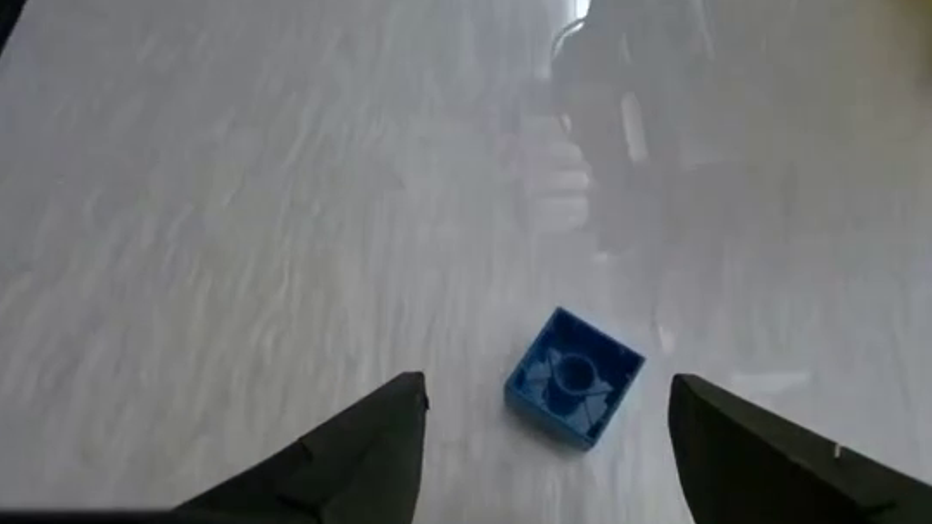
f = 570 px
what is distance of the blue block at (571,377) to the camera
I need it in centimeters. Around 17.9 cm
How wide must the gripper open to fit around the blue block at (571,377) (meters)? Around 0.033 m
